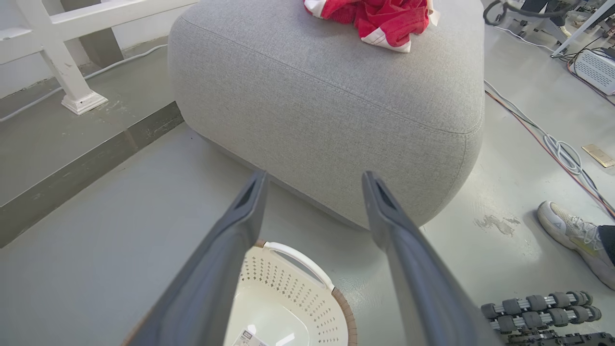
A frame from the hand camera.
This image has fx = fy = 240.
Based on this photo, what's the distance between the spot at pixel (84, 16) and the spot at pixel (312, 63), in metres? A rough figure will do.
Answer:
0.51 m
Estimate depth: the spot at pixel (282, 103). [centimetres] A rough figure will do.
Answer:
33 cm
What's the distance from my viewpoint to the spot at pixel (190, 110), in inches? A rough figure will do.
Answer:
18 in
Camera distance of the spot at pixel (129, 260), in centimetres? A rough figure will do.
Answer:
41 cm
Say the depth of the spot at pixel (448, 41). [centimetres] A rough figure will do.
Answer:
39 cm
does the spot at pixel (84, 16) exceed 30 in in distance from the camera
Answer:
no
